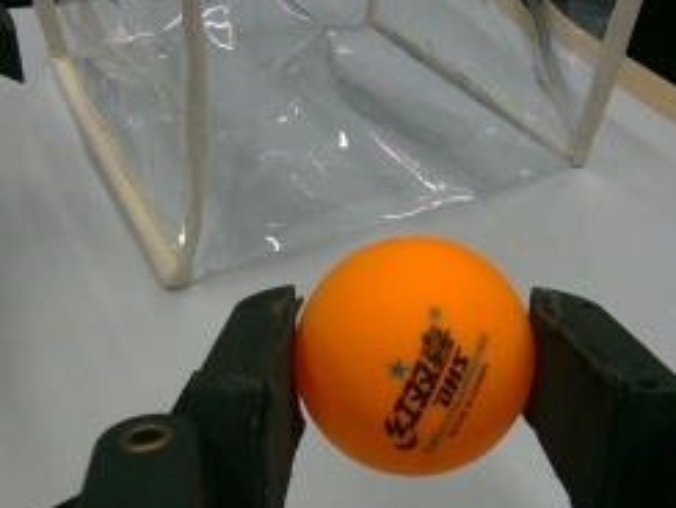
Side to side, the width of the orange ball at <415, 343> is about 0.033 meters.
